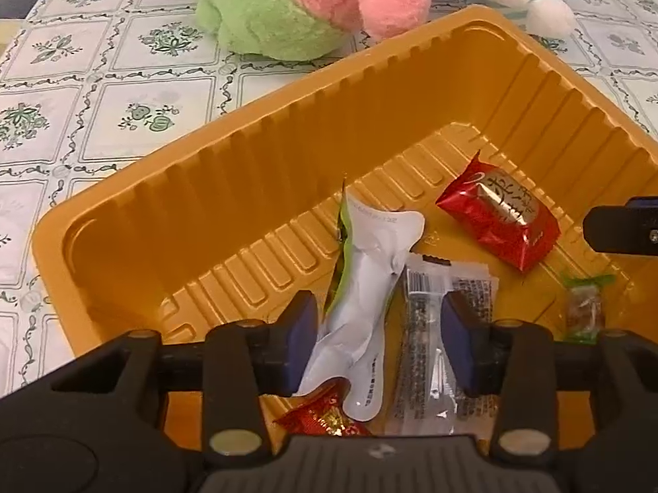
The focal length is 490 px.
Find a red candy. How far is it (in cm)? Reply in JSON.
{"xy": [505, 218], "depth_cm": 23.6}
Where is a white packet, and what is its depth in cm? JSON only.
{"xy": [377, 239], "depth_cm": 22.8}
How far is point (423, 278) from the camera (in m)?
0.22
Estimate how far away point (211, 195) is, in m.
0.21
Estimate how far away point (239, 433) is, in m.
0.06
